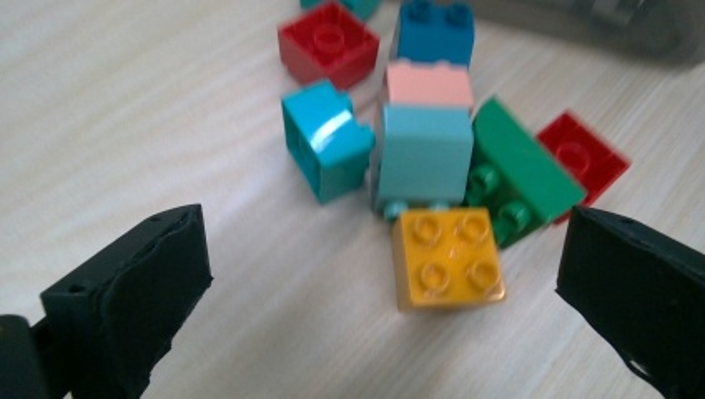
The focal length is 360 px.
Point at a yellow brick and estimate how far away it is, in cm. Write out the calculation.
Location: (444, 248)
Endpoints: (395, 260), (496, 255)
Apparent size = sqrt((496 - 395)^2 + (260 - 255)^2) = 101 px
Real size ≈ 3.4 cm
Depth = focal length * real size / apparent size = 360 * 3.4 / 101 = 12.1 cm
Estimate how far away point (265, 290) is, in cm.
12.9
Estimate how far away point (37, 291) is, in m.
0.123
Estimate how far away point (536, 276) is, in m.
0.139
